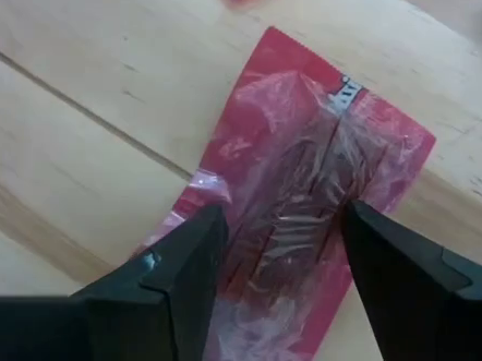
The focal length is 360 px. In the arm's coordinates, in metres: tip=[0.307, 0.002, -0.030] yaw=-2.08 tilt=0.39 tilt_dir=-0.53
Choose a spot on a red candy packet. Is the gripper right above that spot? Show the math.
Red candy packet: at (314, 147)
Where the gripper would land: (293, 223)
Error right in the picture ≈ 0.005 m
Error up in the picture ≈ 0.022 m
Picture right, in the arm's axes = (cos(yaw), sin(yaw)) = (cos(-2.08), sin(-2.08)) = (-0.487, -0.873)
Picture up, in the arm's axes = (-sin(yaw), cos(yaw)) = (0.873, -0.487)
Move = error right · picture right + error up · picture up = 0.005 · (-0.487, -0.873) + 0.022 · (0.873, -0.487) = (0.017, -0.015) m
Goal = tip + move = (0.307, 0.002) + (0.017, -0.015) = (0.324, -0.013) m
Length of the move = √(0.017² + (-0.015)²) = 0.023 m
Lined up (within 0.02 m)? 0.023 ≥ 0.02, so no
